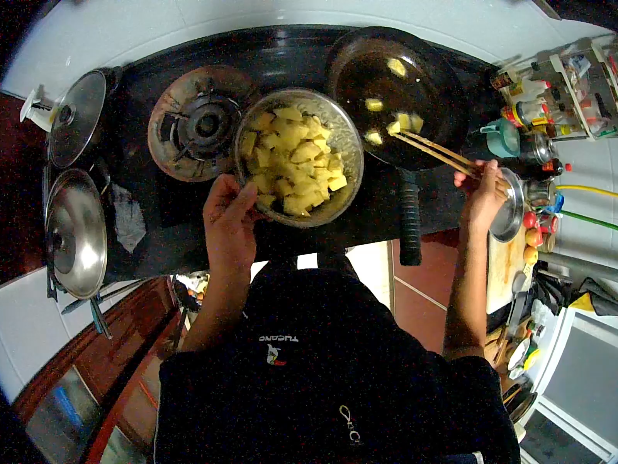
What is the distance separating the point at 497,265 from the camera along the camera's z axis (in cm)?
65.0

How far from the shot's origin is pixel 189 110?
0.430 m

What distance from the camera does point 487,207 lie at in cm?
26.7

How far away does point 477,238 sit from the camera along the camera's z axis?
281mm

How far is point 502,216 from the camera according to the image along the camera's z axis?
0.652 m

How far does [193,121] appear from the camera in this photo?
0.435 meters

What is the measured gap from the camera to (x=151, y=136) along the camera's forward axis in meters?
0.392

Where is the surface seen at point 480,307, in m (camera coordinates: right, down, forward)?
(0.265, 0.119, 0.286)

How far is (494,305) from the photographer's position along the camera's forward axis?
67.1 centimetres

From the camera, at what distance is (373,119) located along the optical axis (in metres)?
0.435

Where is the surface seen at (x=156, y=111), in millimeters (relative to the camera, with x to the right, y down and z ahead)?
(-334, -257, 383)
